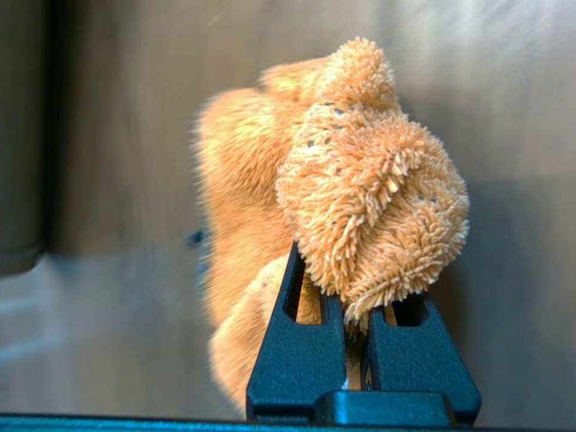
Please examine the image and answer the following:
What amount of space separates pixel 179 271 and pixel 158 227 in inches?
1.23

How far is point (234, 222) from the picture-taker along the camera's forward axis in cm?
13.3

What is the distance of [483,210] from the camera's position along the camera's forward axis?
110 mm

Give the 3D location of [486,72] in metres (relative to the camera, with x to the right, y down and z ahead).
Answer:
(0.054, -0.039, 0.101)

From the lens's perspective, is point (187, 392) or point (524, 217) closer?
point (524, 217)

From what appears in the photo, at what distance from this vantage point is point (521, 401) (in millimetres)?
114

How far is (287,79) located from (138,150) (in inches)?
6.10

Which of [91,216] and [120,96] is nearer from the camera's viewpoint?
[120,96]

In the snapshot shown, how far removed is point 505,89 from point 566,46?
16 millimetres

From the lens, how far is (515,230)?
0.105 m

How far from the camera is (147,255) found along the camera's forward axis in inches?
10.53

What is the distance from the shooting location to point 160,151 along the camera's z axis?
0.761 feet

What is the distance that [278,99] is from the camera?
0.127 metres

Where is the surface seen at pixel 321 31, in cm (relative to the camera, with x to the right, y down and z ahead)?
(1.2, -6.6, 13.7)

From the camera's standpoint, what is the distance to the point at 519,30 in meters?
0.094

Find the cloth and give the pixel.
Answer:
[359,191]

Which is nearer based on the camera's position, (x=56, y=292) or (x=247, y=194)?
(x=247, y=194)

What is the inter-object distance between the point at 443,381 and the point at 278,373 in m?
0.031
